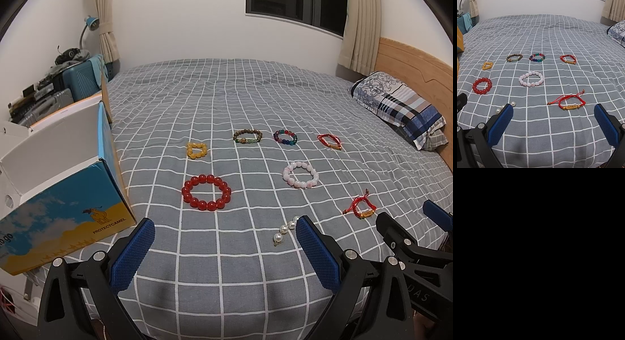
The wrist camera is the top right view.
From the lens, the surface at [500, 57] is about 16 in away.
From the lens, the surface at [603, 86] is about 11 in away.
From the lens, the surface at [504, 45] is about 20 in away.
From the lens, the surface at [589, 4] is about 33 in away.
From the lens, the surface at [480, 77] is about 13 in away.
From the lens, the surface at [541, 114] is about 9 in away.
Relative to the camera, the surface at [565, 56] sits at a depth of 16 in.
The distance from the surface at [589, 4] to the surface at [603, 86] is 49 in.
